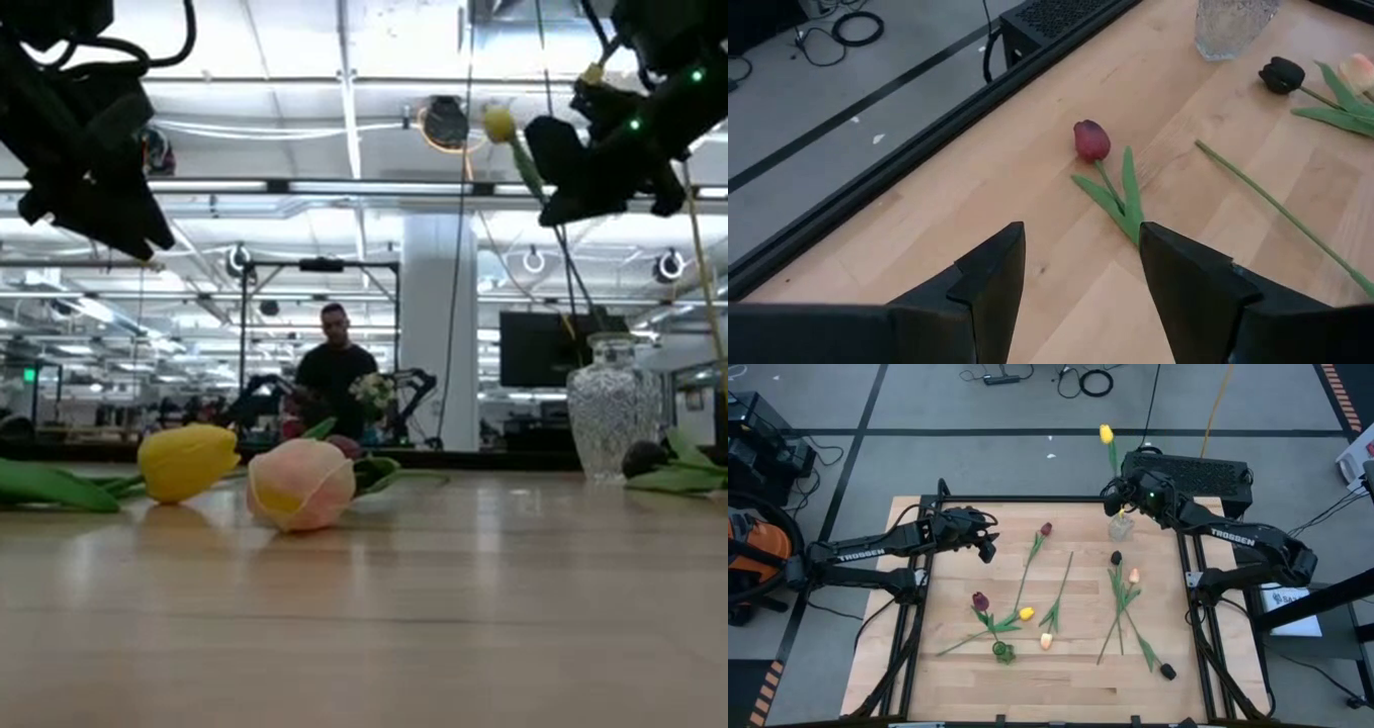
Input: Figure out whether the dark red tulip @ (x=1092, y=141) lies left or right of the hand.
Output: Right
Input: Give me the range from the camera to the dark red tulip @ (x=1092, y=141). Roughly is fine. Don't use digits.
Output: Thirty-two centimetres
